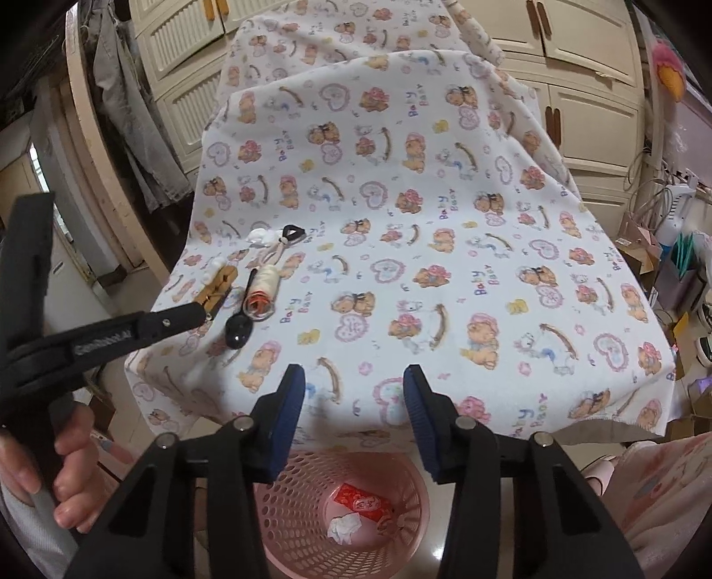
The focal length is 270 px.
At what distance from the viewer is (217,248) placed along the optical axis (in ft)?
1.269

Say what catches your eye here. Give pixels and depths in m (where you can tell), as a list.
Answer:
- tissue [344,529]: 0.389 m
- thread spool [264,287]
- black spoon [240,328]: 0.227 m
- wrapper [365,503]: 0.424 m
- basket [285,512]: 0.336 m
- clothespin [217,292]: 0.202 m

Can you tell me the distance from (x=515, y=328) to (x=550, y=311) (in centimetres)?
3.9

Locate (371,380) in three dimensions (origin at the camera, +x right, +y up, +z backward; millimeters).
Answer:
(12, -52, -173)

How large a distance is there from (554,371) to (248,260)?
0.343 metres

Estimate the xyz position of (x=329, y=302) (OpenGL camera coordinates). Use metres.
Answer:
(-0.021, -0.002, -0.237)

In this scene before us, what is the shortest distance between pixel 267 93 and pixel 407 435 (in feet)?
1.213

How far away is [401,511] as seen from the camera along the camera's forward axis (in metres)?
0.392

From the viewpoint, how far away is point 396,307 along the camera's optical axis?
8.46 inches

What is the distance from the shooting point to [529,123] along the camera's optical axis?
0.218m

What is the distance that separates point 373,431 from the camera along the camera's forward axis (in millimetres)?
162

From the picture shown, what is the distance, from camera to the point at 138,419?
67.2cm

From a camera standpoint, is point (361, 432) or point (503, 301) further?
point (503, 301)

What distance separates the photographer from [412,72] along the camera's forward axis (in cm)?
21.4

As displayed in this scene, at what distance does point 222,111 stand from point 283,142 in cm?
10.3

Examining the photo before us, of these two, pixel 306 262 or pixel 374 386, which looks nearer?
pixel 374 386

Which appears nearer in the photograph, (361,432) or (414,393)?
(414,393)

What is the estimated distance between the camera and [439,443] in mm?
71
